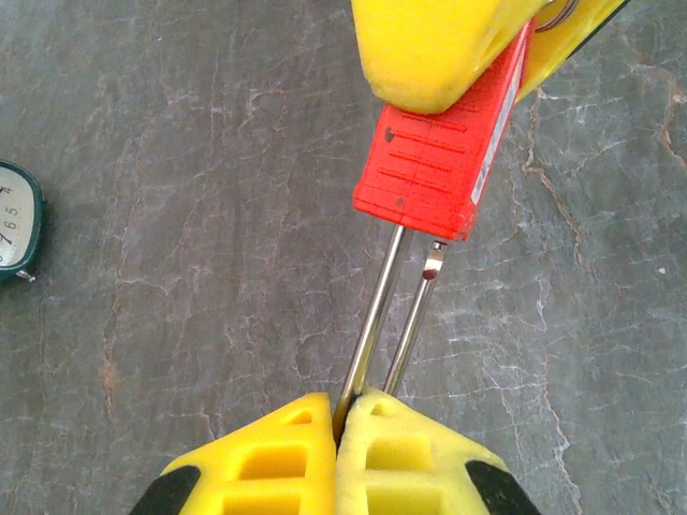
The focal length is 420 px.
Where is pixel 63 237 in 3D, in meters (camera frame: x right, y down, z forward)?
(-0.204, -0.016, 0.311)

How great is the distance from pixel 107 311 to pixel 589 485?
0.284m

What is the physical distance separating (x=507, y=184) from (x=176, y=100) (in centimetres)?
25.2

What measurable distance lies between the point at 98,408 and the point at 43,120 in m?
0.264

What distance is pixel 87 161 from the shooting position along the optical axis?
332 mm

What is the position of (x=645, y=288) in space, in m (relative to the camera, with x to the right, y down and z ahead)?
(0.143, 0.014, 0.195)

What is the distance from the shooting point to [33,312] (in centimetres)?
29.5

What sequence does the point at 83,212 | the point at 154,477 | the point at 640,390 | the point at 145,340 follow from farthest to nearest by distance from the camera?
1. the point at 83,212
2. the point at 145,340
3. the point at 154,477
4. the point at 640,390

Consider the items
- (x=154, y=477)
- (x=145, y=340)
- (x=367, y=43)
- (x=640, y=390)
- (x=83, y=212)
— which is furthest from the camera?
(x=83, y=212)

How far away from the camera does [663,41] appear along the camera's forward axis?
0.762ft

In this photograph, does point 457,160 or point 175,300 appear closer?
point 457,160

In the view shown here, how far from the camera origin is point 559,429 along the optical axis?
7.33 inches

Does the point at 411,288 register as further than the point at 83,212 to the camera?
No

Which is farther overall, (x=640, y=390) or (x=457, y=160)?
(x=640, y=390)

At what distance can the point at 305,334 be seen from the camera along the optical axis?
0.234 meters

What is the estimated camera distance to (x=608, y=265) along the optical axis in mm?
203

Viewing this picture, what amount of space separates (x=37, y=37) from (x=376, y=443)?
1.712 ft

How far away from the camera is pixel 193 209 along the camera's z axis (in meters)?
0.285

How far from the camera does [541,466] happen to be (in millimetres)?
184

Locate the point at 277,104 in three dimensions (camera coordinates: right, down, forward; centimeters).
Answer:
(-4.3, -10.8, 29.6)

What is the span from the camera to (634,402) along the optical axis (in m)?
0.182

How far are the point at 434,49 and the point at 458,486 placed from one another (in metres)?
0.063

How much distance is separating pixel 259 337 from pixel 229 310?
1.06 inches
